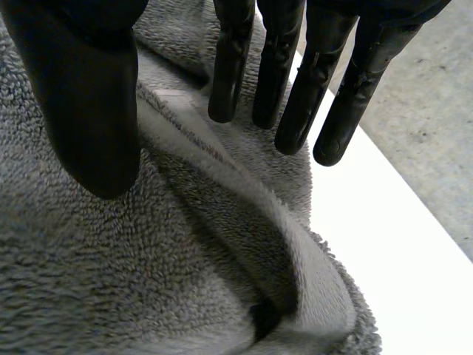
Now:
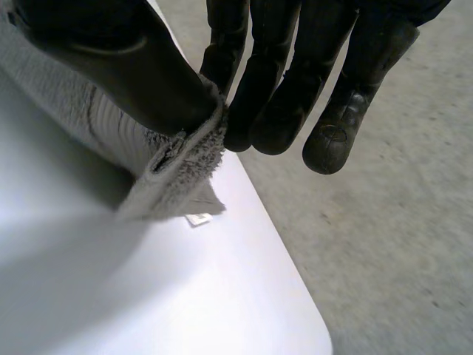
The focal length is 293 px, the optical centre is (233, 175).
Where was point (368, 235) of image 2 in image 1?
out of view
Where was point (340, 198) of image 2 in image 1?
out of view
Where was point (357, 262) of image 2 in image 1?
out of view
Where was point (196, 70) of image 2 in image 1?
hidden
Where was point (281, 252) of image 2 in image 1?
[472, 270]
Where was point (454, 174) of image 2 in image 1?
out of view
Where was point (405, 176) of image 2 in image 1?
out of view
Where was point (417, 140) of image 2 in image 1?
out of view
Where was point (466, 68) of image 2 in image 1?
out of view
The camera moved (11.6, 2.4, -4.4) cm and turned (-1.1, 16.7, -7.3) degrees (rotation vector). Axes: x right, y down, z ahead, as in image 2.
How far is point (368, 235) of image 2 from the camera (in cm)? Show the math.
Same point in image 1: out of view, so can't triangulate
Depth by eye ≈ 57.8 cm
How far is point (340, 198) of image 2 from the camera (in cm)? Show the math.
Same point in image 1: out of view, so can't triangulate
Depth by eye ≈ 59.7 cm
